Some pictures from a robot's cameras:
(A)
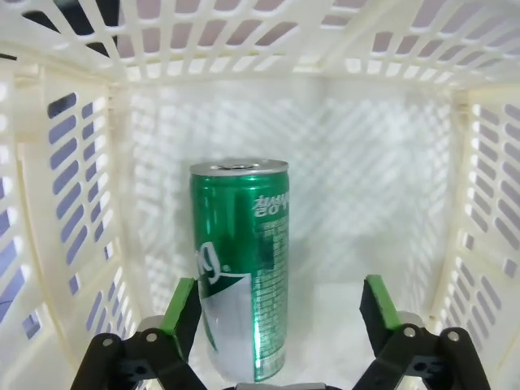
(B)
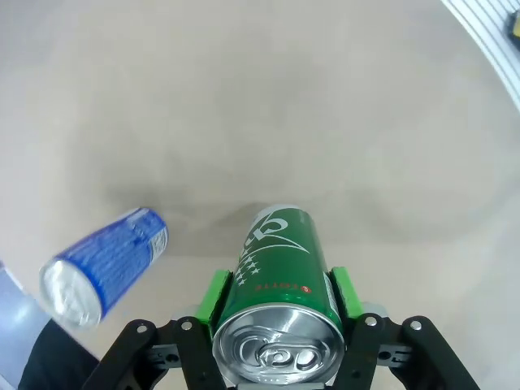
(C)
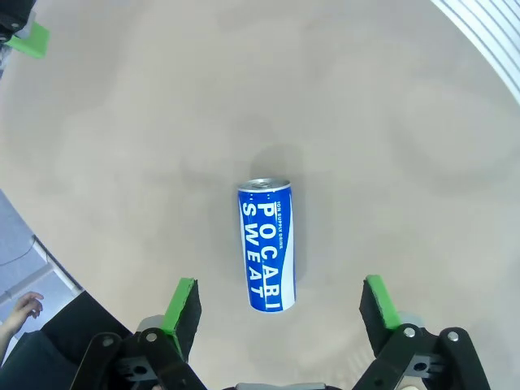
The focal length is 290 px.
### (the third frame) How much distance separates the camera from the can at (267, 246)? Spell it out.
two hundred sixty-seven millimetres

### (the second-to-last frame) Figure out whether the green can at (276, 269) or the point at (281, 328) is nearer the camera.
the point at (281, 328)

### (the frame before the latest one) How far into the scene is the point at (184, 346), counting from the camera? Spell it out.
eighty-eight millimetres

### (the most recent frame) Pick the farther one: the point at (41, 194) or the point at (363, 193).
the point at (41, 194)

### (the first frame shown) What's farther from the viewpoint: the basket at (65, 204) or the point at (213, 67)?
the point at (213, 67)

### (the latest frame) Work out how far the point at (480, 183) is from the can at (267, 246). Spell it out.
two hundred forty-four millimetres

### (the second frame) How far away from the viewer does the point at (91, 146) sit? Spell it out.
two hundred fifty-six millimetres

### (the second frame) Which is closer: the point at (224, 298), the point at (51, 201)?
the point at (224, 298)

